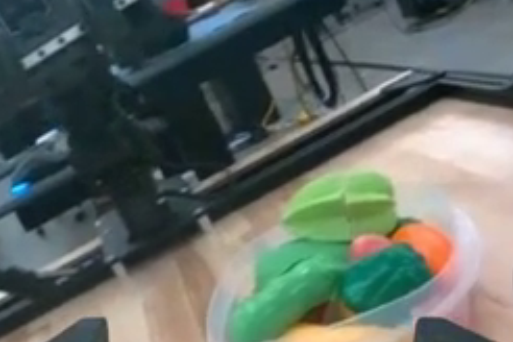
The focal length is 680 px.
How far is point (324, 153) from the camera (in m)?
0.775
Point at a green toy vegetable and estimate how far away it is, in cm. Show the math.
Position in the image: (388, 274)
Endpoints: (342, 297), (422, 257)
Size in pixels = √((422 − 342)² + (297 − 257)²) = 89 px
Physical size ≈ 5.1 cm
Depth = focal length × physical size ÷ size in pixels = 680 × 5.1 ÷ 89 = 39.0 cm
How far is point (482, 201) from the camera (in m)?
0.521
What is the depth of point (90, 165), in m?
0.729
